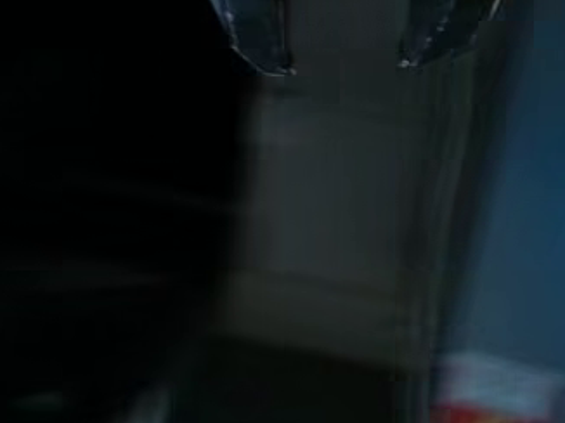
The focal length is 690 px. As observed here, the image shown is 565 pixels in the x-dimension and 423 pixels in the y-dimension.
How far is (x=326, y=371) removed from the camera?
88.0 cm

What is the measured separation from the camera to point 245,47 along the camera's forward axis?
0.091 metres

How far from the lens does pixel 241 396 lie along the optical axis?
894 mm

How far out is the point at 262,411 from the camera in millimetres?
895

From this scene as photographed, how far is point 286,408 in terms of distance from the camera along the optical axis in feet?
2.923

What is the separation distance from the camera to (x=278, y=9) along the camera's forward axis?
0.264 feet

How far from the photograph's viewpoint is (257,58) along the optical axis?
0.311 feet

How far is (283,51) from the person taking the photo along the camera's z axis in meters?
0.103
